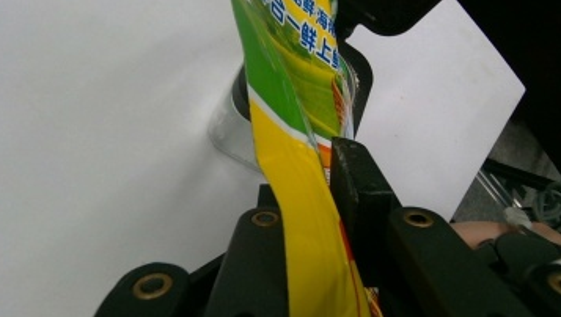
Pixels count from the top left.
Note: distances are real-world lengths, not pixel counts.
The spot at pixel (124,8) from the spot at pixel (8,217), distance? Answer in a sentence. The actual distance between the spot at pixel (124,8) and the spot at pixel (8,217) is close to 15.5 cm.
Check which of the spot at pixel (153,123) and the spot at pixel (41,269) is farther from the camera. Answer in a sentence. Of the spot at pixel (153,123) and the spot at pixel (41,269), the more distant from the viewpoint is the spot at pixel (153,123).
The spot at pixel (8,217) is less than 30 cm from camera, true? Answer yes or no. Yes.
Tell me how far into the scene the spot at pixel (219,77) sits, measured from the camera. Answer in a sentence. The spot at pixel (219,77) sits 26.1 cm from the camera.
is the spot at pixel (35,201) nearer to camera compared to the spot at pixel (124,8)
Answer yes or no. Yes.
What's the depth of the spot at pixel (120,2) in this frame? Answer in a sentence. The spot at pixel (120,2) appears at a camera distance of 24.5 cm.
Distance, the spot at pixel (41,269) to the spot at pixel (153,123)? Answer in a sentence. The estimated distance from the spot at pixel (153,123) to the spot at pixel (41,269) is 10.7 cm.
